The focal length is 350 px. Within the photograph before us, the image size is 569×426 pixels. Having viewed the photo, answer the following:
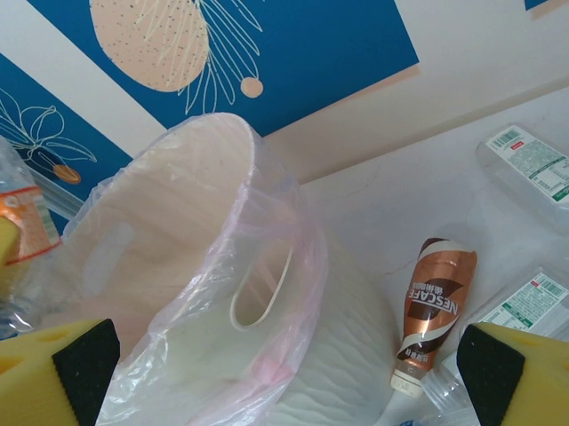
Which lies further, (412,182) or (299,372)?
(412,182)

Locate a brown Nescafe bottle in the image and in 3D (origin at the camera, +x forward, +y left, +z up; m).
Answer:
(435, 306), at (0.350, -0.154, -0.095)

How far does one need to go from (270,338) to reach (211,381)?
0.042 m

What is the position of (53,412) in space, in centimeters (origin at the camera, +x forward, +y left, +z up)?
(7.1, 4.7, -4.1)

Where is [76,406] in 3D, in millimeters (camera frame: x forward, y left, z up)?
(78, 47, -44)

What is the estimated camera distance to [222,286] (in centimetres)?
18.3

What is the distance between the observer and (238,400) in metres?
0.211

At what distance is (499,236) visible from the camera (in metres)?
0.404

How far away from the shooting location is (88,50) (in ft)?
1.721

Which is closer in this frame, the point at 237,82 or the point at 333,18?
the point at 333,18

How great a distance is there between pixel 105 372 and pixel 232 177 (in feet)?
0.929

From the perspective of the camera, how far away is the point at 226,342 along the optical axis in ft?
0.633

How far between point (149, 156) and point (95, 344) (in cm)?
31.2

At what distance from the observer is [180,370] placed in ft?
0.579

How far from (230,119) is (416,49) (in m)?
0.309

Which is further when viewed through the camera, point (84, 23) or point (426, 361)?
point (84, 23)

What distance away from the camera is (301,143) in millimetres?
613

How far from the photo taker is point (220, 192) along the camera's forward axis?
1.271ft
